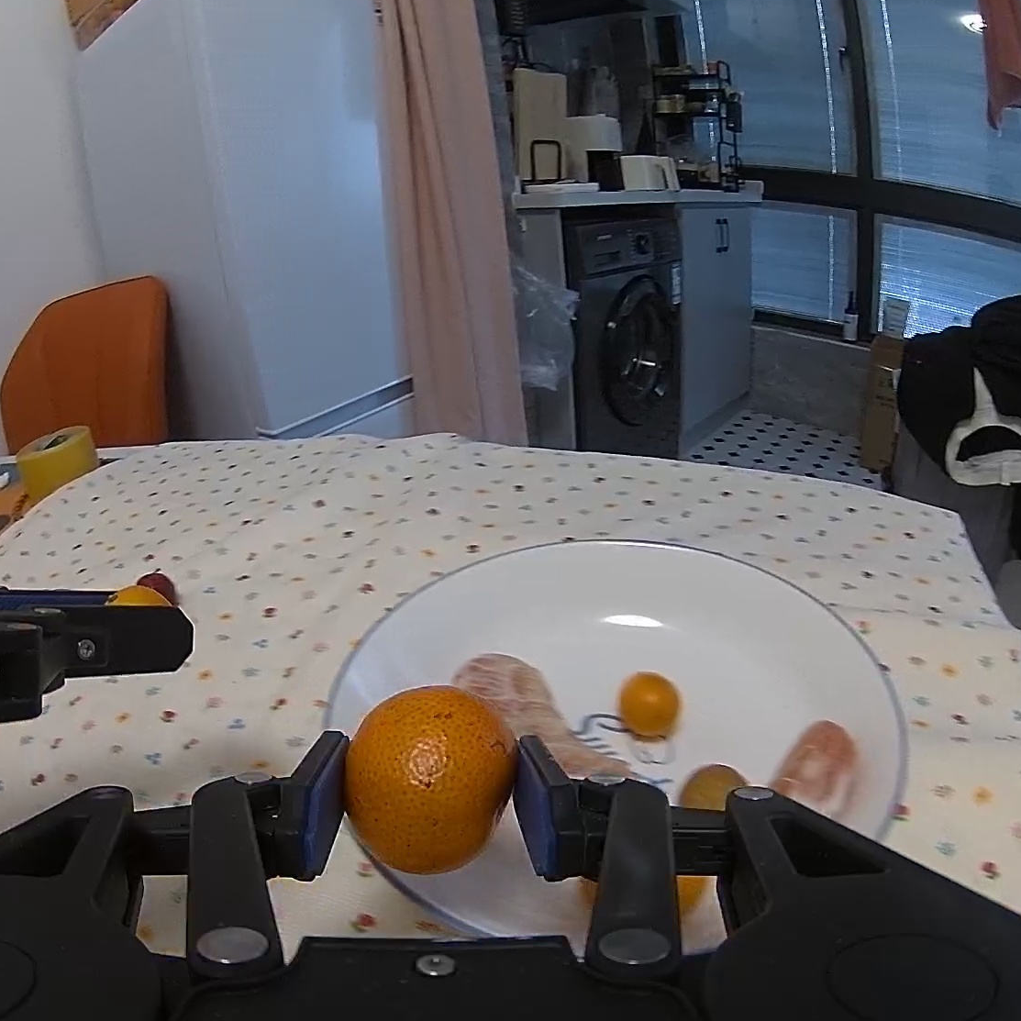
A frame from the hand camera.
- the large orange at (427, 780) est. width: 3 cm.
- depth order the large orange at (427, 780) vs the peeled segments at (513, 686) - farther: The peeled segments.
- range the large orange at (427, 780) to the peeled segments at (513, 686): 15 cm.
